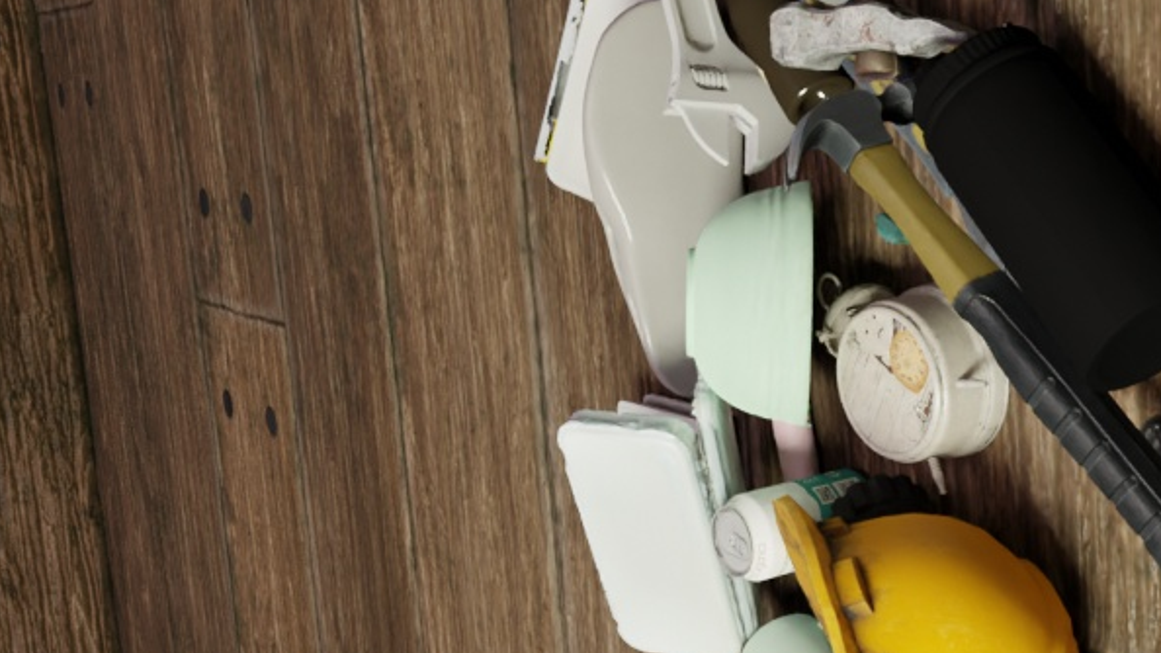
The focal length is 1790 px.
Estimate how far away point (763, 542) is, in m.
1.099
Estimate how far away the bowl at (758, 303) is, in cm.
109.7
